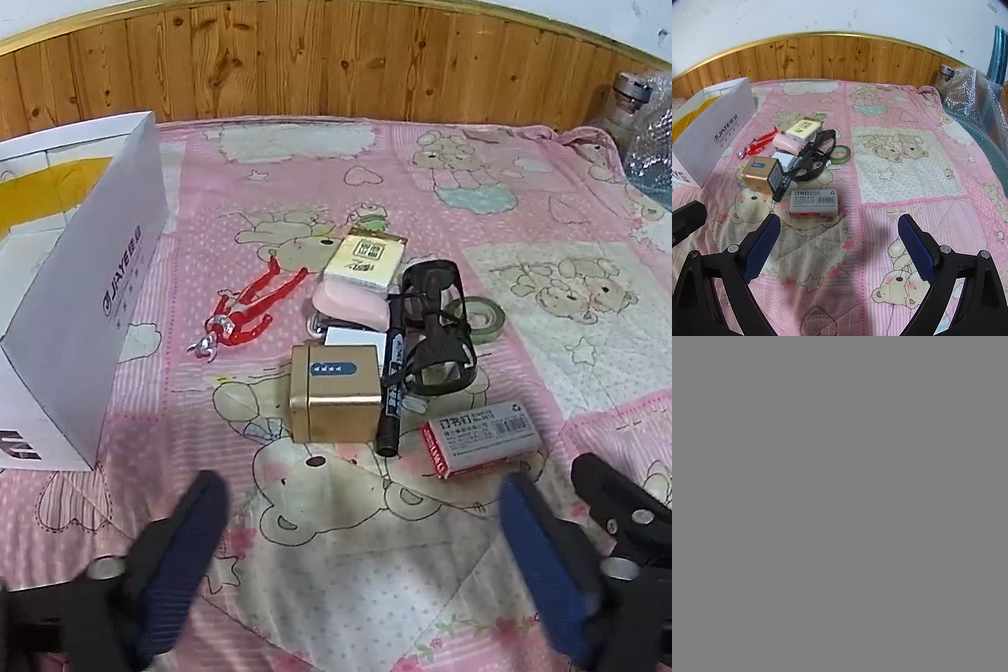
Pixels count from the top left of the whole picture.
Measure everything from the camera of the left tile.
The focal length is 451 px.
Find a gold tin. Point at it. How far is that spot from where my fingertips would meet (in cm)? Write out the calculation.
Where the fingertips would meet: pixel (361, 475), depth: about 13.1 cm
Gold tin: pixel (336, 394), depth: about 24.6 cm
Forward = object depth - fingertip depth = 24.6 - 13.1 = 11.5 cm
Right of the fingertips: about -1.4 cm
Down from the fingertips: about -1.5 cm
Straight-line distance = sqrt(forward^2 + right^2 + down^2) = sqrt(11.5^2 + (-1.4)^2 + (-1.5)^2) = 11.7 cm
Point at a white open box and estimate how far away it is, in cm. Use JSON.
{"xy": [71, 302], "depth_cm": 23.1}
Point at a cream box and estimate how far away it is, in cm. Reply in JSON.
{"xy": [368, 261], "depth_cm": 36.9}
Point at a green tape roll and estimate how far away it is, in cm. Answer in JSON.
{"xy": [479, 318], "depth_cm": 36.1}
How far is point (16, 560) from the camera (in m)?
0.199
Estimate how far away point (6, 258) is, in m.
0.385
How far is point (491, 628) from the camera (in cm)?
20.3
